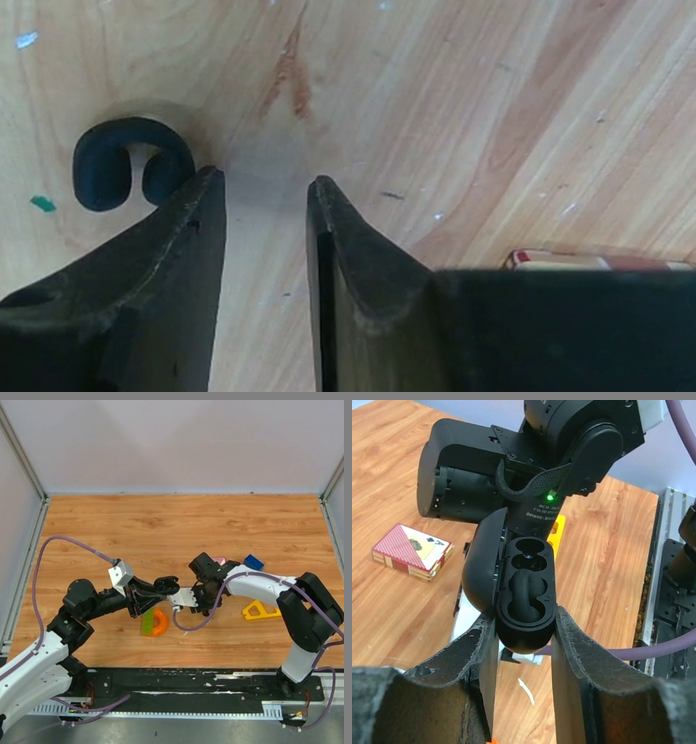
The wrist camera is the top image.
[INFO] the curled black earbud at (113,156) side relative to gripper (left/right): left
